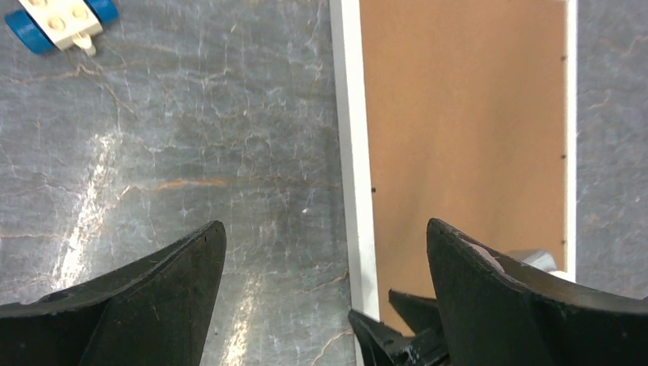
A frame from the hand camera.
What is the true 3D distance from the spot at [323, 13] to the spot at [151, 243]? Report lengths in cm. around 25.9 centimeters
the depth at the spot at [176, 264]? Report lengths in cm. around 10.1 centimeters
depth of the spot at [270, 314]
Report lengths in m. around 0.338 meters
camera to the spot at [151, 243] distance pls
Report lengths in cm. around 29.2 centimeters
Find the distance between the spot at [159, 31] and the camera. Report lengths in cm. around 28.4 centimeters
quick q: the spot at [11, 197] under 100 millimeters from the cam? no
